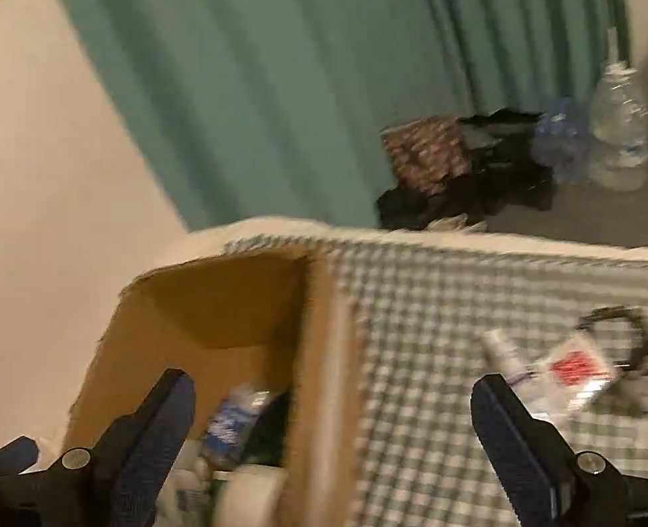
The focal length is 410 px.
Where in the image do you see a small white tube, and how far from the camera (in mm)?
[501,350], 342 mm

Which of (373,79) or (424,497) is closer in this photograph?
(424,497)

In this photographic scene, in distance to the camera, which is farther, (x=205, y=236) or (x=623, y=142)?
(x=623, y=142)

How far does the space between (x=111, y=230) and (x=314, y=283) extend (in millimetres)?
408

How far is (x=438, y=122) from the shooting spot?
1528 mm

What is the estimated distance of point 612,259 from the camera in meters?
0.354

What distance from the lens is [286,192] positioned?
950 mm

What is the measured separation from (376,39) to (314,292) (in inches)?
50.39

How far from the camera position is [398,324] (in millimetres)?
420

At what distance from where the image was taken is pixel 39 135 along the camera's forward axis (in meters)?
0.438

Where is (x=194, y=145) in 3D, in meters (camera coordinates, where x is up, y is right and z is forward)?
(0.232, -0.258, 0.762)

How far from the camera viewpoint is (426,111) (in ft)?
5.379

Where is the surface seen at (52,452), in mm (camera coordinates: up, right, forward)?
(-268, -389, 444)

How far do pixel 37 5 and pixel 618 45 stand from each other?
1918 mm

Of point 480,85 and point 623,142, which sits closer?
point 623,142

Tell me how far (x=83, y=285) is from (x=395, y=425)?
467 mm

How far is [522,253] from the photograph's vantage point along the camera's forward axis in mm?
407

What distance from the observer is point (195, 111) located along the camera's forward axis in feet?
2.366
